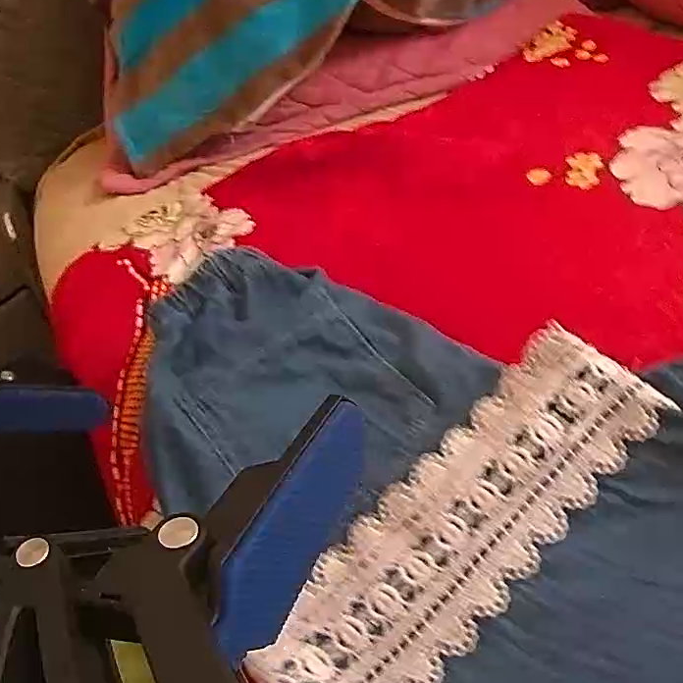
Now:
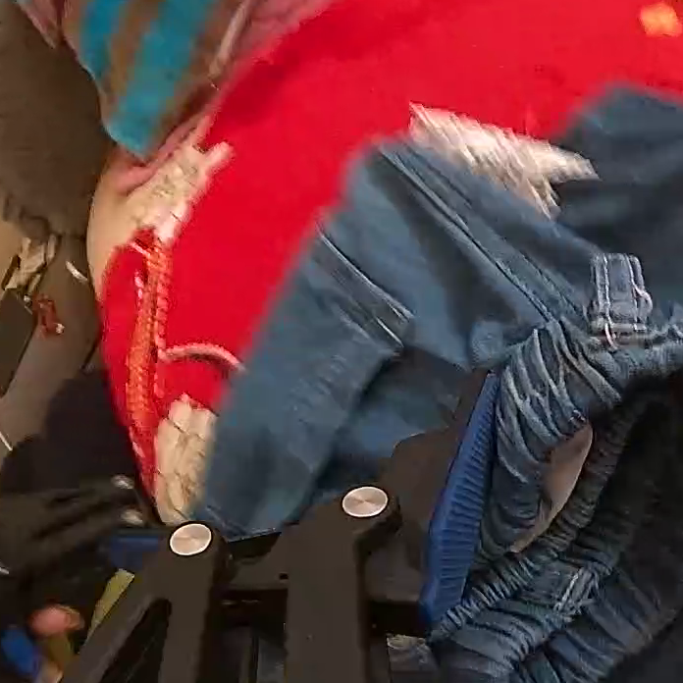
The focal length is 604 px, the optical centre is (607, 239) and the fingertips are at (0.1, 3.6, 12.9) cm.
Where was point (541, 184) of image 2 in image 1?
[650, 410]
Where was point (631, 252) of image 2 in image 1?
out of view
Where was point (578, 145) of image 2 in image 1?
[662, 387]
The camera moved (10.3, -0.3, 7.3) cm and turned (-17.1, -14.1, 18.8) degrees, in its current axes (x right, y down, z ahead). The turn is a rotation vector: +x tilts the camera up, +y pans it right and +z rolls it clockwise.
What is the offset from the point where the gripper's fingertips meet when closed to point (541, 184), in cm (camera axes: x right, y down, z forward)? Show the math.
Same point in image 1: (650, 410)
Lens distortion: small
Corrected for the turn = (650, 410) rotated by (17.1, 14.1, -18.8) degrees = (825, 184)
Parallax in x = 825 - 541 = 284 px
Pixels from centre = 825 - 607 = 218 px
Depth = (focal length × move right - pixels from centre × move ahead) / parallax = (604 × 10.3 - 218 × 7.3) / 284 = (6221.2 - 1591.4) / 284 = 4629.8 / 284 = 16.3 cm
Right of the camera = (x - centre x) × depth / focal length = (541 - 607) × 16.3 / 604 = -1.8 cm
Down from the camera = (y - centre y) × depth / focal length = (184 - 239) × 16.3 / 604 = -1.5 cm
From the fingertips = (right, down, depth) - fingertips = (-1.8, -1.5, 16.3) - (0.1, 3.6, 12.9) = (-1.9, -5.1, 3.4) cm
Between the fingers? no
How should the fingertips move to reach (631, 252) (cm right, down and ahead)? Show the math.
Same point in image 1: out of view, so can't triangulate
Estimated depth ≈ 15.5 cm
Right of the camera = (x - centre x) × depth / focal length = (631 - 607) × 15.5 / 604 = 0.6 cm
Down from the camera = (y - centre y) × depth / focal length = (252 - 239) × 15.5 / 604 = 0.3 cm
From the fingertips = (right, down, depth) - fingertips = (0.6, 0.3, 15.5) - (0.1, 3.6, 12.9) = (0.5, -3.3, 2.6) cm
Between the fingers? no
